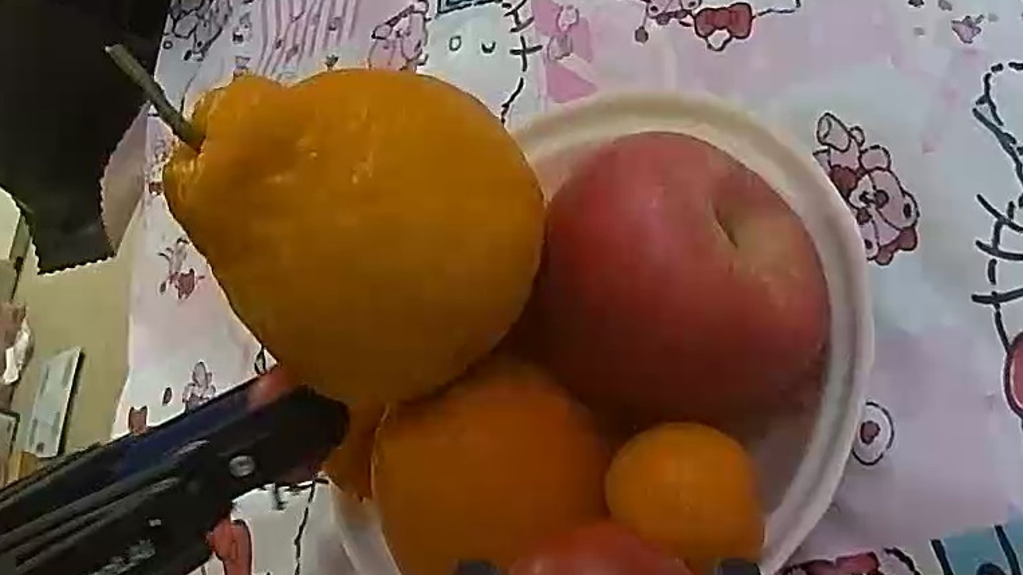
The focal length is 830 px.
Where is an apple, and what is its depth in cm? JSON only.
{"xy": [679, 291], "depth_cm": 19.2}
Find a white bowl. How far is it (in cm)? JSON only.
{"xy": [806, 448], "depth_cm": 21.7}
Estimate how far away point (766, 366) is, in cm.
20.3
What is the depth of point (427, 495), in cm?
20.7
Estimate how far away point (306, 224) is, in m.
0.159
